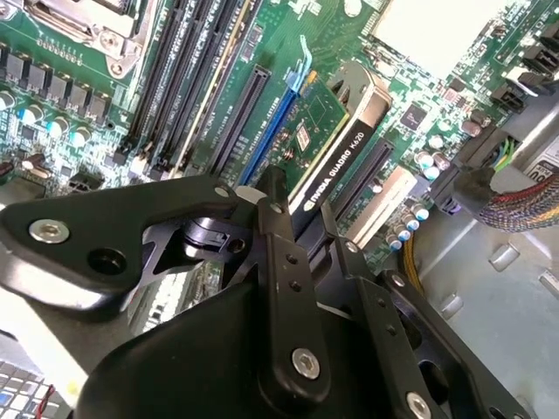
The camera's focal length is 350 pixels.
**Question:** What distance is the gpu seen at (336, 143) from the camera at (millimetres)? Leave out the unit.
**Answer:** 124

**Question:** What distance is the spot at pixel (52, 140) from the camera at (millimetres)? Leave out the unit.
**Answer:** 199

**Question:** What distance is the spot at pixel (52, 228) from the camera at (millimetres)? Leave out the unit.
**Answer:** 66

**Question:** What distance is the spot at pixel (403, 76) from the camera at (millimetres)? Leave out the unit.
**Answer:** 184

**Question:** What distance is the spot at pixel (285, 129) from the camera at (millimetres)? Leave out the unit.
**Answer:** 189

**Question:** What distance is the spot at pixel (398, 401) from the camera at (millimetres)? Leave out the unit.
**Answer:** 64

